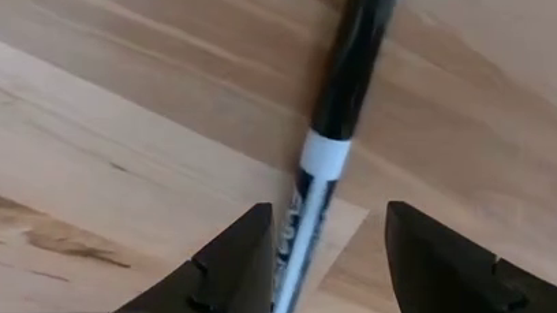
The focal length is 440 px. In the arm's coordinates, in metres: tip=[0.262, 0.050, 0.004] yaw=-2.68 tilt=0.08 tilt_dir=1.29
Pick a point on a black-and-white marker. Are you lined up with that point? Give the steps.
Black-and-white marker: at (335, 103)
Going straight down, the gripper lands at: (332, 193)
Gap right in the image ≈ -0.001 m
Gap up in the image ≈ 0.025 m
Image right, in the arm's axes = (cos(yaw), sin(yaw)) = (cos(-2.68), sin(-2.68)) = (-0.895, -0.445)
Image up, in the arm's axes = (-sin(yaw), cos(yaw)) = (0.445, -0.895)
Move = gap right × image right + gap up × image up = -0.001 × (-0.895, -0.445) + 0.025 × (0.445, -0.895) = (0.012, -0.022) m
Target = tip + move = (0.262, 0.050) + (0.012, -0.022) = (0.274, 0.028) m
Distance to move = √(0.012² + (-0.022)²) = 0.025 m
Lined up (within 0.02 m)? 0.025 ≥ 0.02, so no
